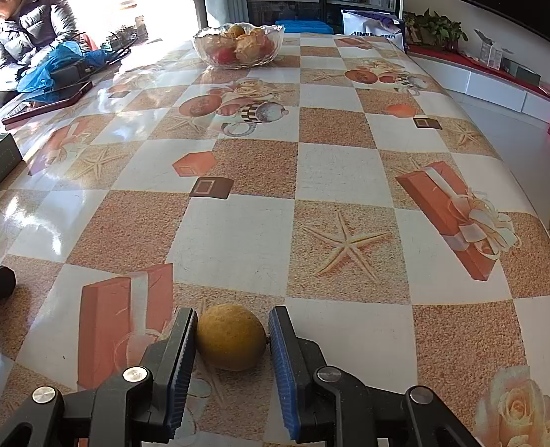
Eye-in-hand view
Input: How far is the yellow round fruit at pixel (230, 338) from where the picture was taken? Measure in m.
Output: 0.101 m
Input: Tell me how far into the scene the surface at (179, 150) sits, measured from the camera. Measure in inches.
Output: 8.8 in
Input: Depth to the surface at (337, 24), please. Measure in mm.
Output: 1505 mm
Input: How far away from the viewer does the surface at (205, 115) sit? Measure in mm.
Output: 264 mm
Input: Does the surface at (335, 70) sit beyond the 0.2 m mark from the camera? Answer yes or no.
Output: yes
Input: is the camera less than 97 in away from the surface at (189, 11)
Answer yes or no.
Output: yes
